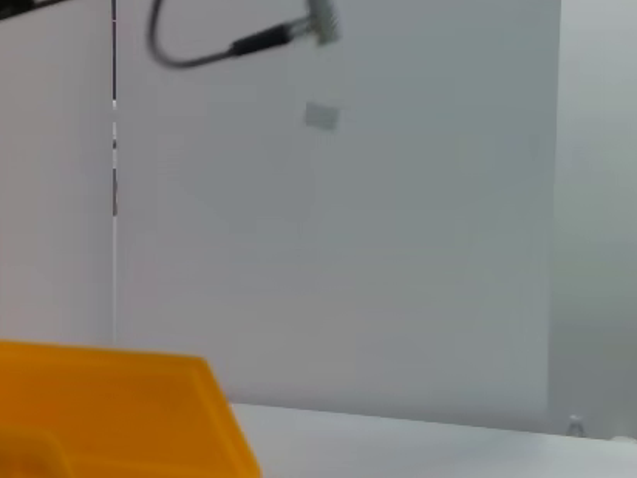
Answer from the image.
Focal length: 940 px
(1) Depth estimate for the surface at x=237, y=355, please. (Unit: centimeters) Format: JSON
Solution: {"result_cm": 87.6}
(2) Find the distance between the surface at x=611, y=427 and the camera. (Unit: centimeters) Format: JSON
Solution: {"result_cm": 266.4}
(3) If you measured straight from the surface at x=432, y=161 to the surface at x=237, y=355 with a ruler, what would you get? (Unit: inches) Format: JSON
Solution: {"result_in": 10.0}
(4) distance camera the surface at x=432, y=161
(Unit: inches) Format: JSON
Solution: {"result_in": 32.2}
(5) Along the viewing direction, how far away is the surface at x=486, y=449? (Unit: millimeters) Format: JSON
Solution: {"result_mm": 746}
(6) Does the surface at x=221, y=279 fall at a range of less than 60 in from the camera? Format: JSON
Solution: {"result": true}
